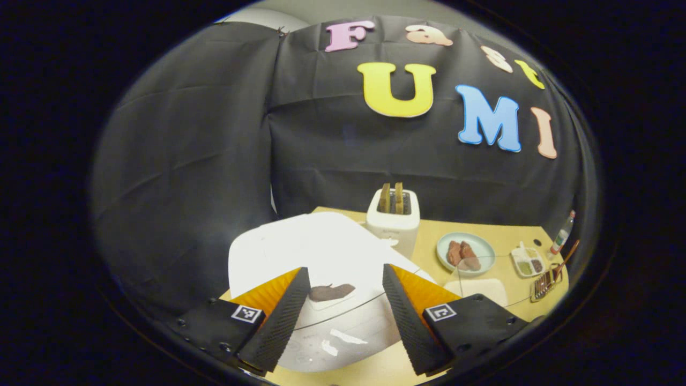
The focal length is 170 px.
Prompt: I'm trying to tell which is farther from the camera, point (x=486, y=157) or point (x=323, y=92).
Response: Point (x=323, y=92)

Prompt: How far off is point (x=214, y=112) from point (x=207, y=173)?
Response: 0.312 m

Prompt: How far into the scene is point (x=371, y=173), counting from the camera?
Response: 0.747 m

